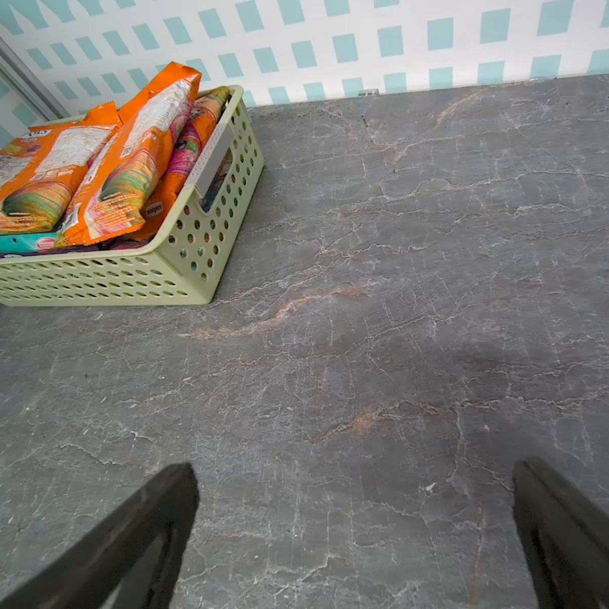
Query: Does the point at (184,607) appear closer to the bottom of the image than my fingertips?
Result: Yes.
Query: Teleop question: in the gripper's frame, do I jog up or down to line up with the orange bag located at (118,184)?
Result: The gripper should go up.
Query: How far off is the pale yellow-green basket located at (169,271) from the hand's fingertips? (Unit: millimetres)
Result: Looks like 240 mm.
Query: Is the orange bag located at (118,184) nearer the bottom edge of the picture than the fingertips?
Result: No.
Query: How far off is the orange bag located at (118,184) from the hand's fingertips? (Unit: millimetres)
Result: Looks like 284 mm.
